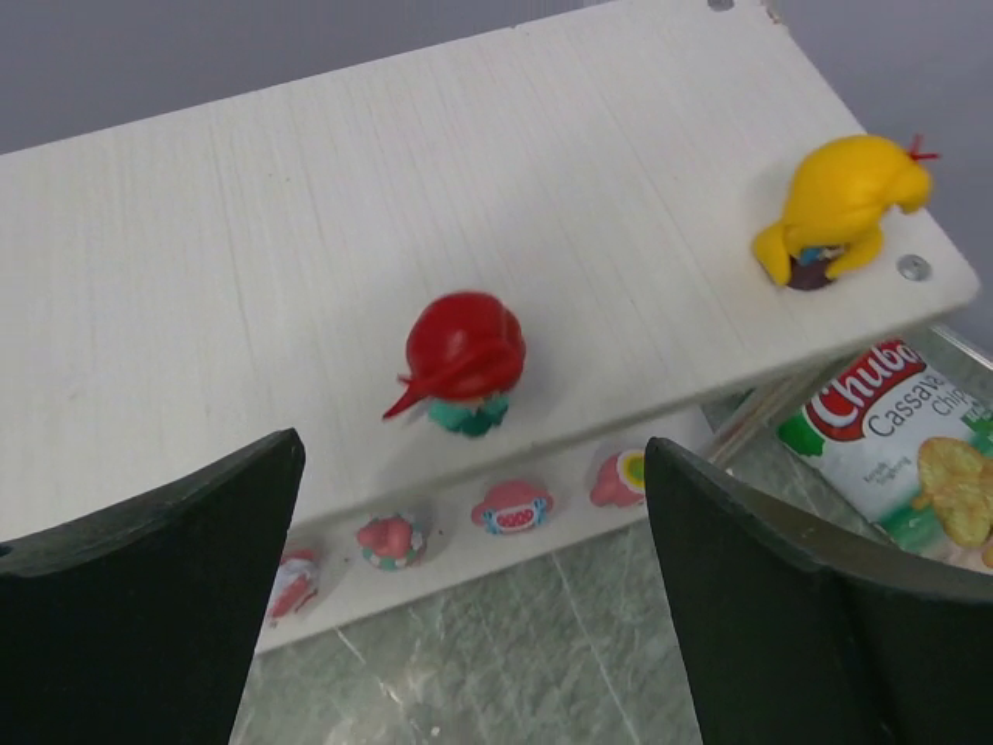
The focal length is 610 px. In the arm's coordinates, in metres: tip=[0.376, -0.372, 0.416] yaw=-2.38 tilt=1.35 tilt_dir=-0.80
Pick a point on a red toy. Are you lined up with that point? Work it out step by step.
Red toy: at (467, 349)
Going straight down, the gripper lands at: (495, 613)
Offset right in the image ≈ -0.001 m
Offset up in the image ≈ 0.028 m
Image right, in the arm's axes = (cos(yaw), sin(yaw)) = (cos(-2.38), sin(-2.38)) = (-0.724, -0.690)
Image up, in the arm's axes = (-sin(yaw), cos(yaw)) = (0.690, -0.724)
Move = offset right × image right + offset up × image up = -0.001 × (-0.724, -0.690) + 0.028 × (0.690, -0.724) = (0.020, -0.020) m
Goal = tip + move = (0.376, -0.372) + (0.020, -0.020) = (0.396, -0.392) m
Distance to move = √(0.020² + (-0.020)²) = 0.028 m
Lined up (within 0.02 m)? 0.028 ≥ 0.02, so no
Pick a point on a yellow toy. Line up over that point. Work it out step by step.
Yellow toy: at (826, 236)
Going straight down, the gripper lands at: (495, 613)
Offset right in the image ≈ 0.109 m
Offset up in the image ≈ 0.075 m
Image right, in the arm's axes = (cos(yaw), sin(yaw)) = (cos(-2.38), sin(-2.38)) = (-0.724, -0.690)
Image up, in the arm's axes = (-sin(yaw), cos(yaw)) = (0.690, -0.724)
Move = offset right × image right + offset up × image up = 0.109 × (-0.724, -0.690) + 0.075 × (0.690, -0.724) = (-0.027, -0.130) m
Goal = tip + move = (0.376, -0.372) + (-0.027, -0.130) = (0.349, -0.502) m
Distance to move = √((-0.027)² + (-0.130)²) = 0.133 m
Lined up already (within 0.02 m)? 0.133 ≥ 0.02, so no
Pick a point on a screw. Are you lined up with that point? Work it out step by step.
Screw: at (916, 270)
Going straight down, the gripper lands at: (495, 613)
Offset right in the image ≈ 0.161 m
Offset up in the image ≈ 0.088 m
Image right, in the arm's axes = (cos(yaw), sin(yaw)) = (cos(-2.38), sin(-2.38)) = (-0.724, -0.690)
Image up, in the arm's axes = (-sin(yaw), cos(yaw)) = (0.690, -0.724)
Move = offset right × image right + offset up × image up = 0.161 × (-0.724, -0.690) + 0.088 × (0.690, -0.724) = (-0.056, -0.175) m
Goal = tip + move = (0.376, -0.372) + (-0.056, -0.175) = (0.320, -0.547) m
Distance to move = √((-0.056)² + (-0.175)²) = 0.184 m
Lined up (within 0.02 m)? 0.184 ≥ 0.02, so no
